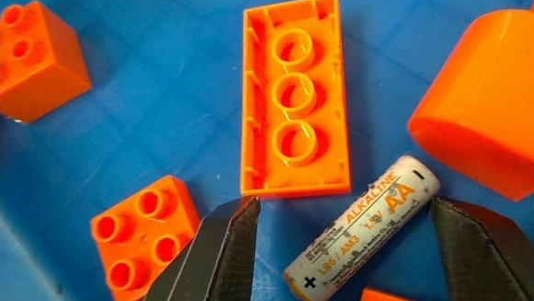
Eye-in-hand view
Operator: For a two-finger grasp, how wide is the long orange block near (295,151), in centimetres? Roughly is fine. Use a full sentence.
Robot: Width-wise, the long orange block near (295,151) comes in at 3 cm.
